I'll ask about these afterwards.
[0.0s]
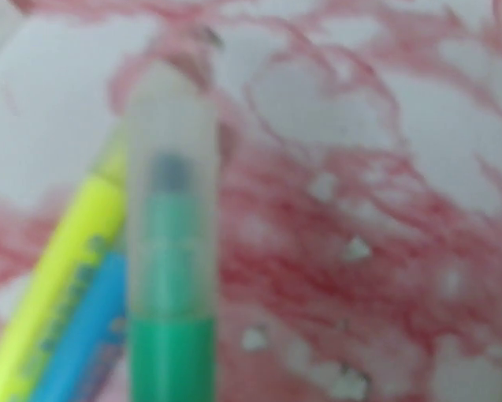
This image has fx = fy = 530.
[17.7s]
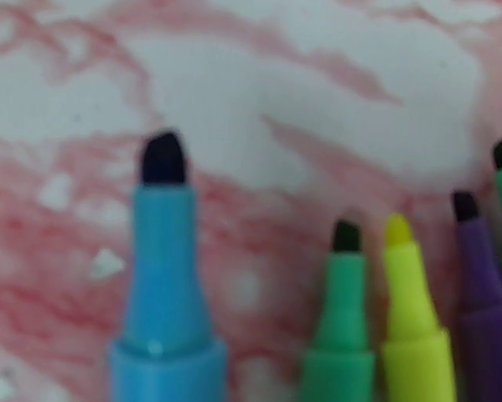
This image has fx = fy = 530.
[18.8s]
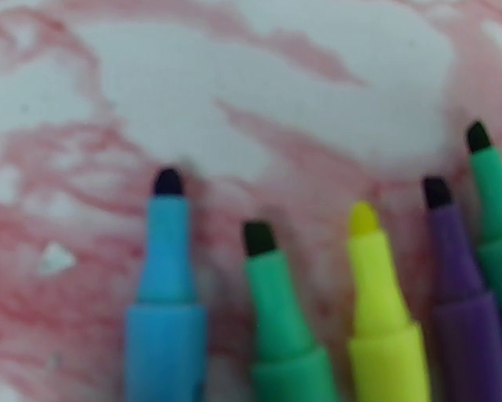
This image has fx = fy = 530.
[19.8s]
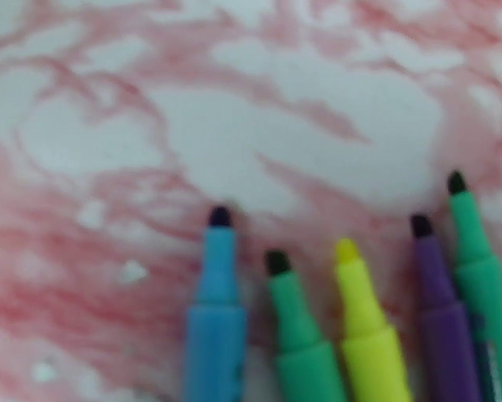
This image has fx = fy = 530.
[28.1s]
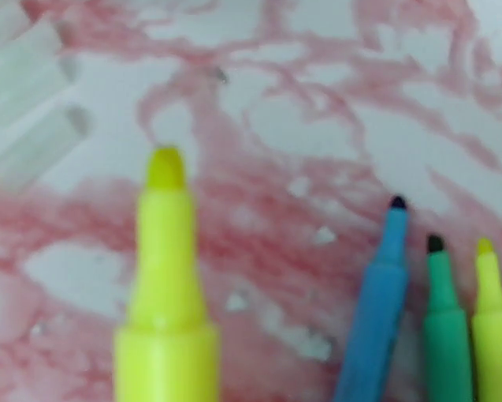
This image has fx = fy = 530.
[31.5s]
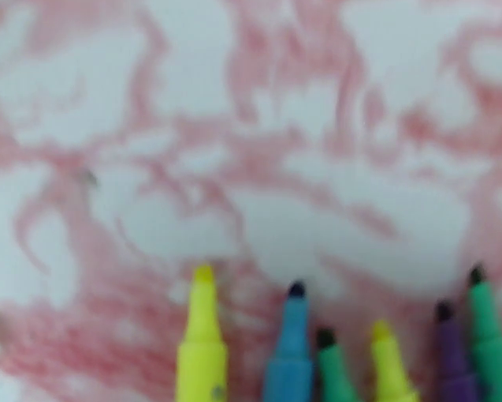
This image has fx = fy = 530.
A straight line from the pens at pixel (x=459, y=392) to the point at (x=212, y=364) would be 8.1 centimetres long.
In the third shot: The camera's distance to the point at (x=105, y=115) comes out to 10.6 centimetres.
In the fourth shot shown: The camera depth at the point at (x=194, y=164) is 14.5 centimetres.
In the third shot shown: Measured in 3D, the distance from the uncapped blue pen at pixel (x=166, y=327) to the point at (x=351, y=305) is 4.0 centimetres.
